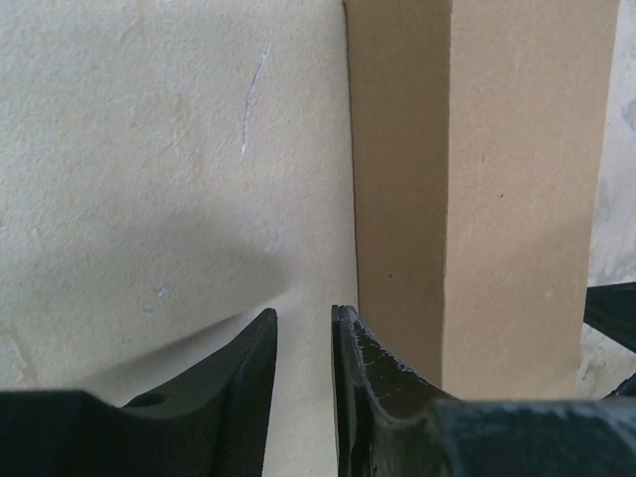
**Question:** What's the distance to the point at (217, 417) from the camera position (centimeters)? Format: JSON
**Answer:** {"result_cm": 7.1}

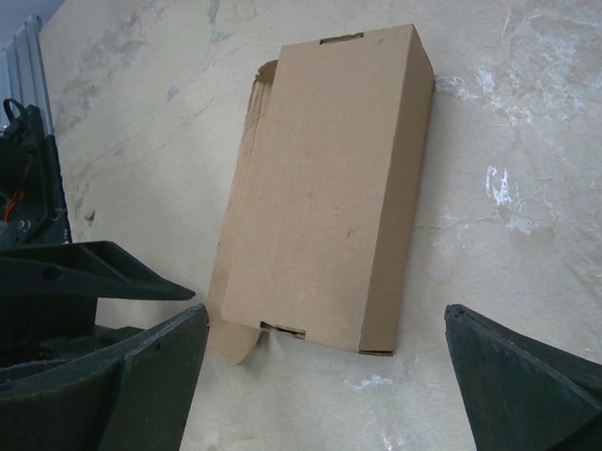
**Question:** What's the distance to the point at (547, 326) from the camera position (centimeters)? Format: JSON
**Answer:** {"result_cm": 19.5}

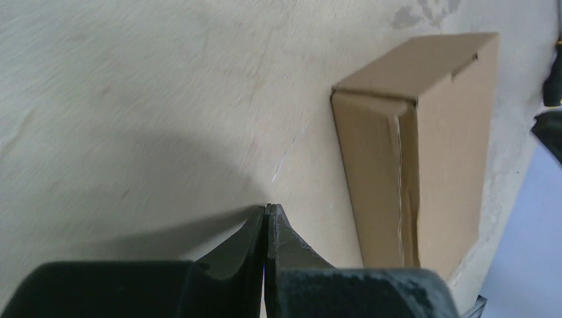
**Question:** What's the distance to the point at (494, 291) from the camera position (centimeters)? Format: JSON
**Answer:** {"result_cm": 63.6}

